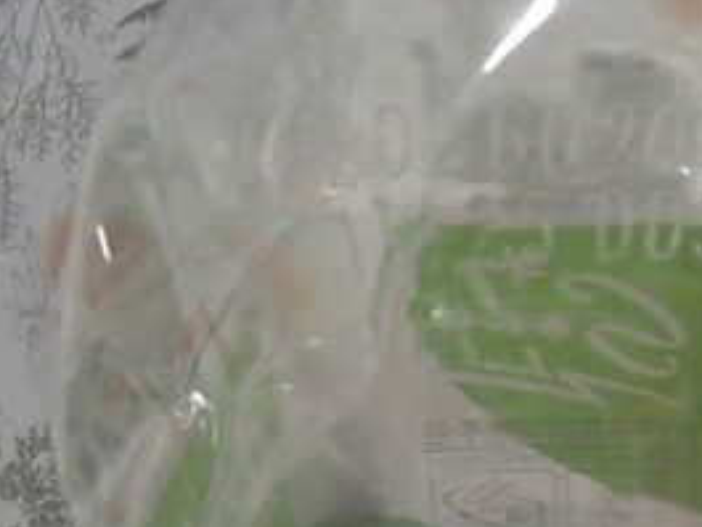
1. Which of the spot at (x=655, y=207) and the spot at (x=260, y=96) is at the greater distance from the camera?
spot at (x=260, y=96)
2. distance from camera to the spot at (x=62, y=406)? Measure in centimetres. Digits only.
39.9
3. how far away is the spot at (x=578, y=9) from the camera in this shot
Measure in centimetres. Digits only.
34.3
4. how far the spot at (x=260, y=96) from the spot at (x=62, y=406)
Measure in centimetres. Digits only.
13.6
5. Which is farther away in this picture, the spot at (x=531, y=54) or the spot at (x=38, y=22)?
spot at (x=38, y=22)
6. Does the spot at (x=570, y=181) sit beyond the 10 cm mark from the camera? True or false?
True.
